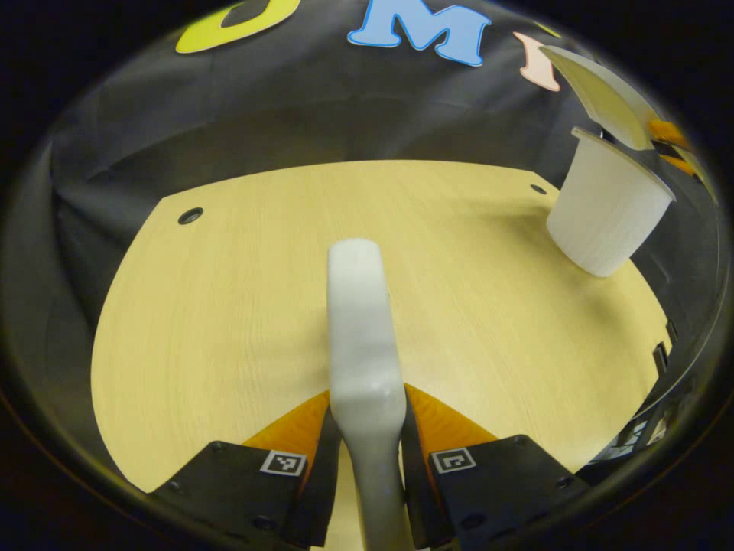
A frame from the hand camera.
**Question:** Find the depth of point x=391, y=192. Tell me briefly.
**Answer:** The range from the camera to point x=391, y=192 is 501 millimetres.

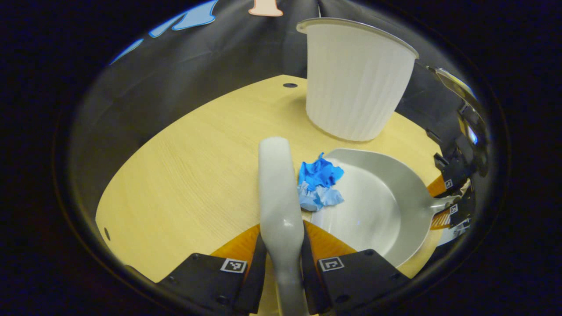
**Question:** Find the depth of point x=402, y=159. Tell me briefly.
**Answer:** The range from the camera to point x=402, y=159 is 244 millimetres.

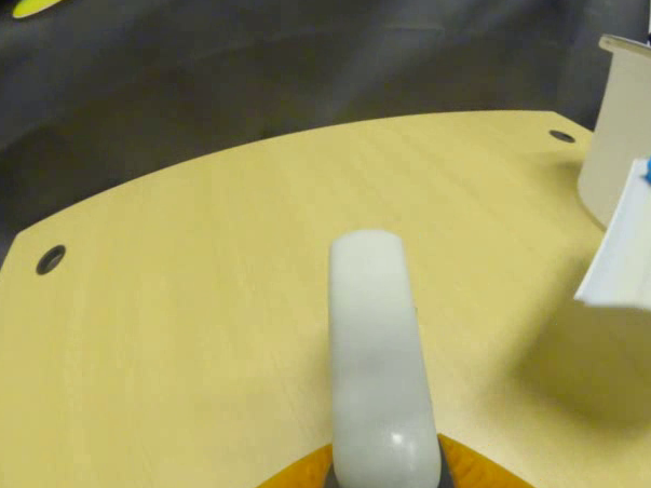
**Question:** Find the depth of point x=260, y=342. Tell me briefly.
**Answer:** The range from the camera to point x=260, y=342 is 290 millimetres.

